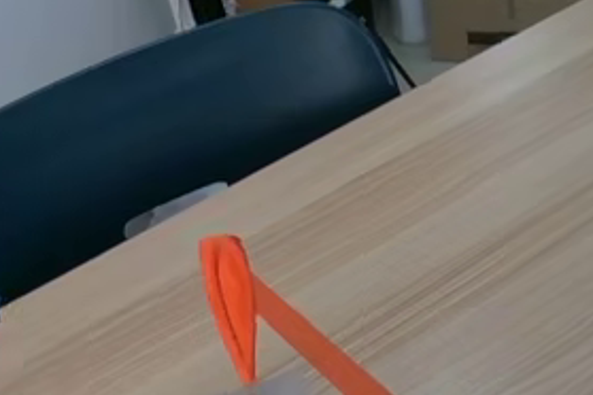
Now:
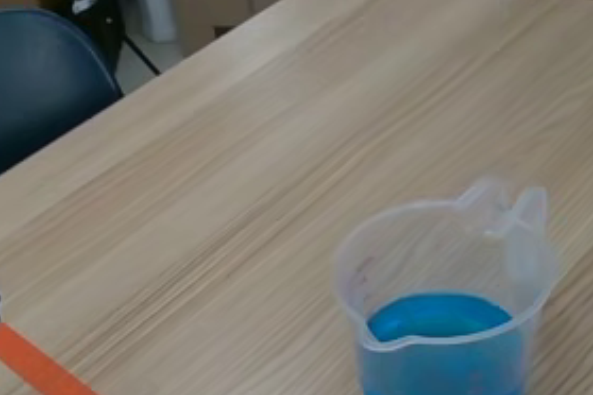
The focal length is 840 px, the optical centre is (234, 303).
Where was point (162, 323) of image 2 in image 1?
[436, 315]
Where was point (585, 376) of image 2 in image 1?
out of view
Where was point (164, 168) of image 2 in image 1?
[442, 166]
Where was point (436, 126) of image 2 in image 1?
out of view
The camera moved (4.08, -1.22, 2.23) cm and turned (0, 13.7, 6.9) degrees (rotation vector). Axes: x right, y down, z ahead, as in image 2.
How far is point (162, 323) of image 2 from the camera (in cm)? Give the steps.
In image 1: (436, 315)
Lens distortion: small
Corrected for the turn = (436, 315) rotated by (0, -13.7, -6.9) degrees = (232, 303)
Parallax in x = 232 − 162 = 70 px
Pixels from centre = 232 − 234 = -2 px
Depth = (focal length × move right − pixels from centre × move ahead) ÷ parallax = (840 × 4.08 − (-2) × 2.23) ÷ 70 = (3427.2 − (-4.46)) ÷ 70 = 3431.66 ÷ 70 = 49.0 cm
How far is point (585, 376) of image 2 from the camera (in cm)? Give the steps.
In image 1: out of view, so can't triangulate
Estimated depth ≈ 40.6 cm
